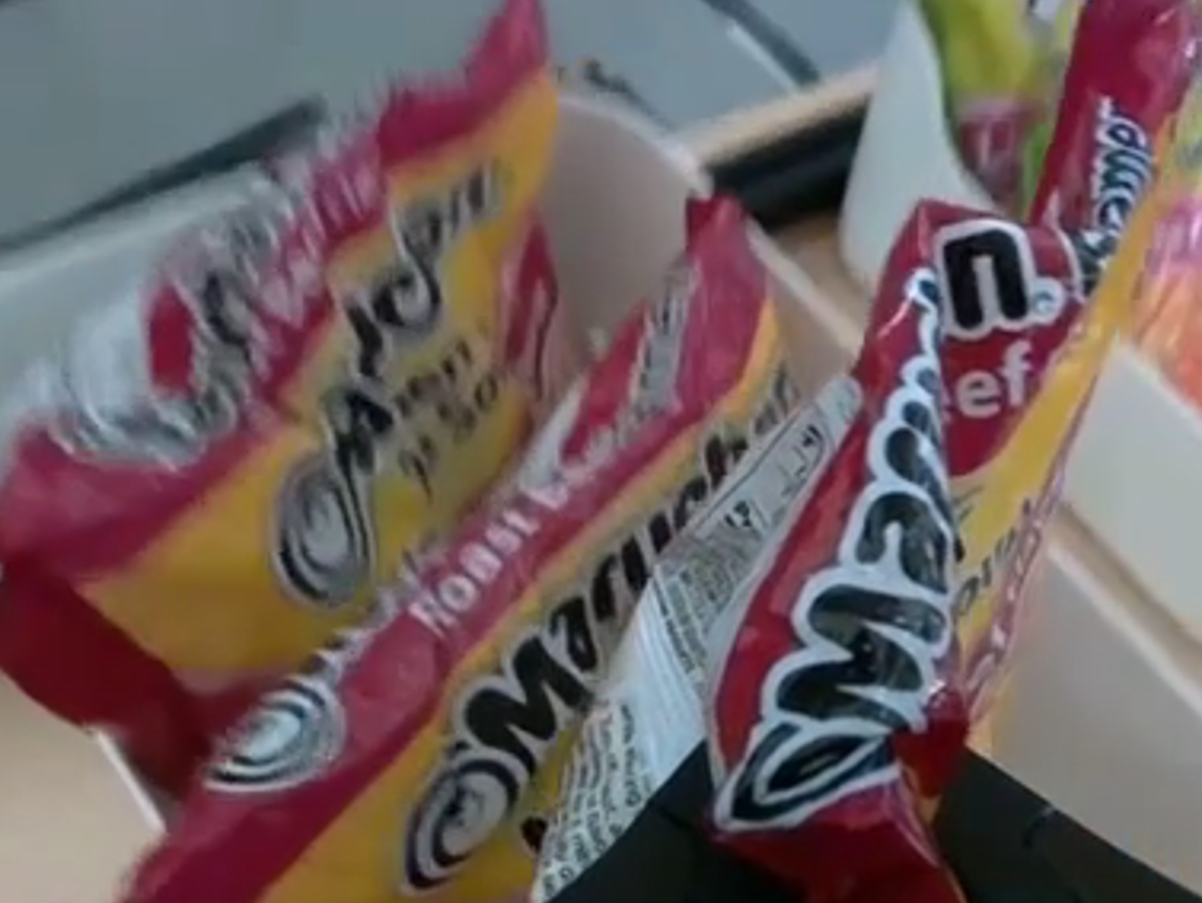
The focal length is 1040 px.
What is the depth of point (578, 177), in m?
0.210
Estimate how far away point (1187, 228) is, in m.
0.259
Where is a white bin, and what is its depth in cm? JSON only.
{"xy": [1127, 751], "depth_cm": 18.4}
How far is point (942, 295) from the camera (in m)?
0.093
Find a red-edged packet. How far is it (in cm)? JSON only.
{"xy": [1088, 167], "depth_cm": 10.7}
